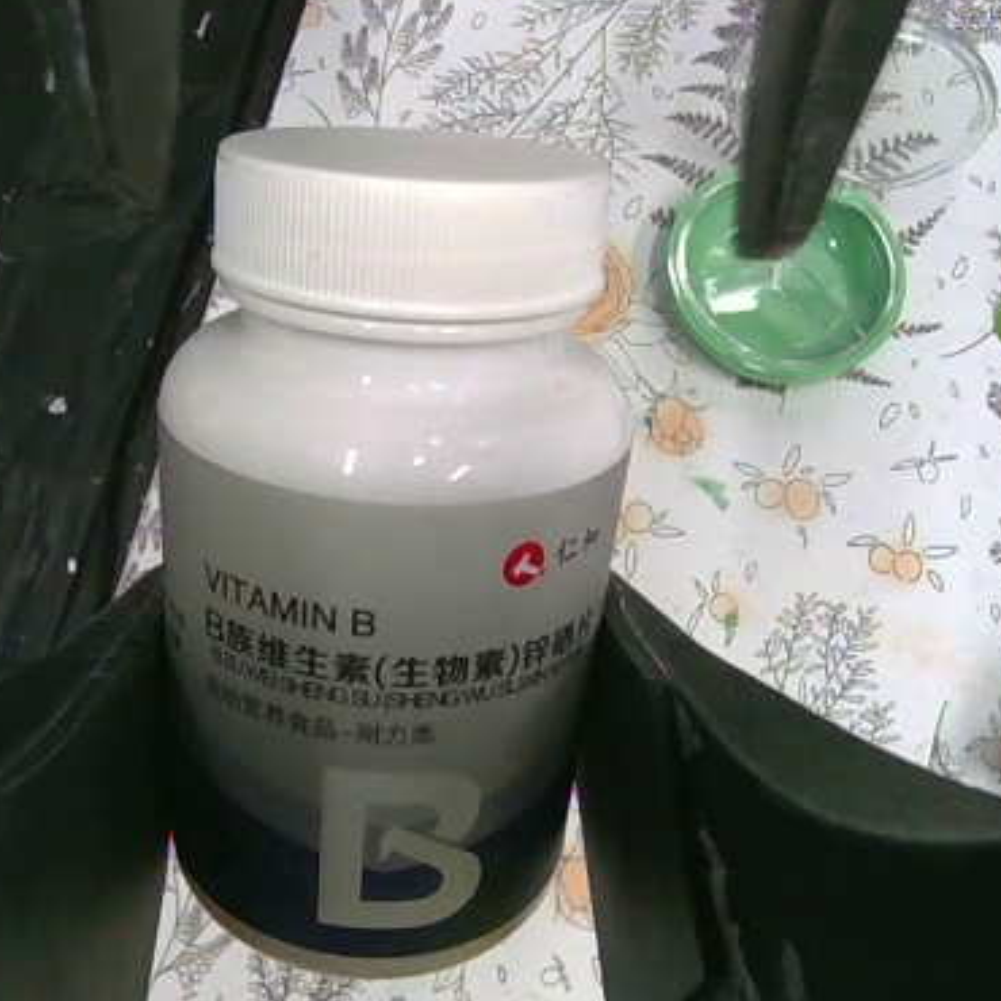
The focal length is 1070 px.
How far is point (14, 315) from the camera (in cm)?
34.7
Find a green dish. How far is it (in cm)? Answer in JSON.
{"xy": [785, 320], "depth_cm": 33.6}
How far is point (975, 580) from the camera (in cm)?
31.7
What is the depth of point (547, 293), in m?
0.096
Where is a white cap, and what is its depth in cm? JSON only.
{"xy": [347, 223], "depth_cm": 9.1}
